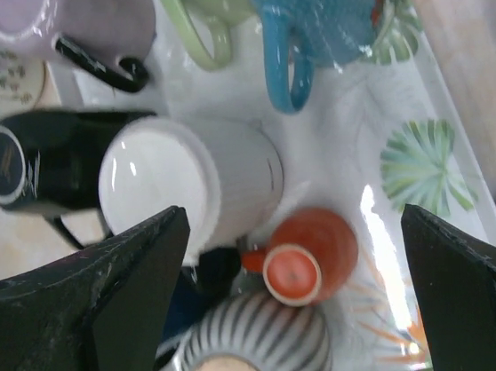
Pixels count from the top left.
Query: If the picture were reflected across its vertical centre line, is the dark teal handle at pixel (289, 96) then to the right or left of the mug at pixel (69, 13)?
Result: left
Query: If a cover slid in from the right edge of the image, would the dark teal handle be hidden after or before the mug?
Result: before
